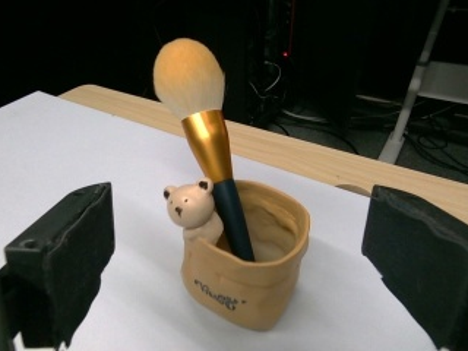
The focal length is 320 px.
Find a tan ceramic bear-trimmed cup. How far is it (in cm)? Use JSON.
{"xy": [244, 288], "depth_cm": 18.4}
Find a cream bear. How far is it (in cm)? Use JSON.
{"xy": [193, 215], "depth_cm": 17.7}
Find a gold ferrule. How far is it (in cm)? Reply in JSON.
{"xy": [204, 126], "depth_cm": 20.1}
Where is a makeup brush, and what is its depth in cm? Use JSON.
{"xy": [189, 76], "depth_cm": 19.2}
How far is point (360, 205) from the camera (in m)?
0.298
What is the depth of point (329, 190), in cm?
31.7
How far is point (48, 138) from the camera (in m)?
0.441
